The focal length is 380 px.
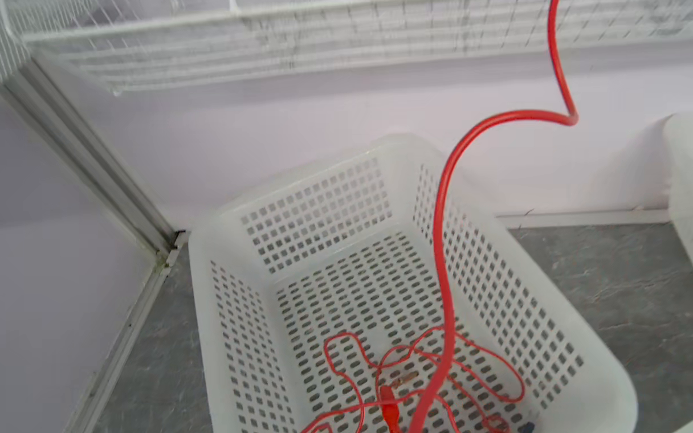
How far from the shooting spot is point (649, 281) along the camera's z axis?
364 millimetres

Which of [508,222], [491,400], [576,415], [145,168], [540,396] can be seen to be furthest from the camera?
[145,168]

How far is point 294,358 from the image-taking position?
1.317ft

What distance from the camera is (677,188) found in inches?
14.21

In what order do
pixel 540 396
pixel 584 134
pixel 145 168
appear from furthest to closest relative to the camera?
1. pixel 145 168
2. pixel 584 134
3. pixel 540 396

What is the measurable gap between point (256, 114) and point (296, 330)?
0.747 ft

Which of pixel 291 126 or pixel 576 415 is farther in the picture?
pixel 291 126

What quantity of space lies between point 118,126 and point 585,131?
529mm

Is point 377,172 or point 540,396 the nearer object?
point 540,396

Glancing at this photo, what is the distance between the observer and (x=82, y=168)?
500mm

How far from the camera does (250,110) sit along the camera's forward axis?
448 mm

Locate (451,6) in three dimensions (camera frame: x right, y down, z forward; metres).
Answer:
(0.050, -0.091, 0.181)

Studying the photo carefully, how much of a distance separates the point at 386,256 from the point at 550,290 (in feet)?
0.699

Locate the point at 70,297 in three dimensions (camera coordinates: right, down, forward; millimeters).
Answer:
(-314, 90, 485)

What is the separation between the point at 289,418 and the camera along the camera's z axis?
0.341 m

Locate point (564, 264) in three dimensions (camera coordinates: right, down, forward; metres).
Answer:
(0.246, 0.050, 0.402)

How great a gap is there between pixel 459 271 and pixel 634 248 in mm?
205

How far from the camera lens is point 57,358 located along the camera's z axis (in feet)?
1.523

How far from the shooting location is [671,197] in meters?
0.381

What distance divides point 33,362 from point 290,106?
0.372 m

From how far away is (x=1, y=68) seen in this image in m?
0.269

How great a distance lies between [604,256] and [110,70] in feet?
1.523

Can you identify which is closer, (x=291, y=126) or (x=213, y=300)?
(x=213, y=300)
